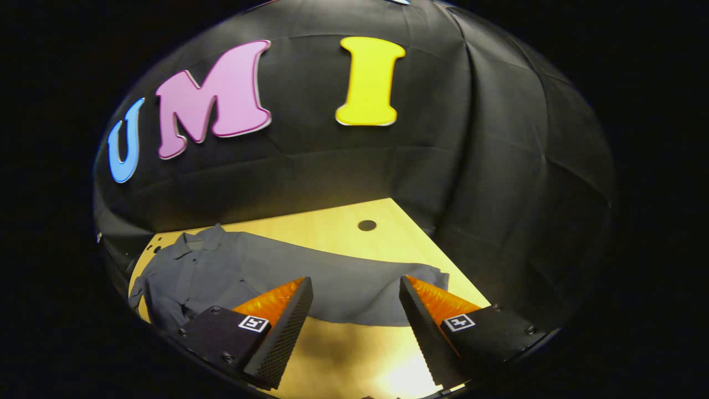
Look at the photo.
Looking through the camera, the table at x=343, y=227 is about 19.4 inches away.
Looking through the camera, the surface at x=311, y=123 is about 15.0 inches away.
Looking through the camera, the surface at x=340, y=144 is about 17.5 inches away.
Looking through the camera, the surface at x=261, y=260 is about 14.8 inches away.
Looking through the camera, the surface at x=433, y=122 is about 17.6 inches away.
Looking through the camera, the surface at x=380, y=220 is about 20.0 inches away.
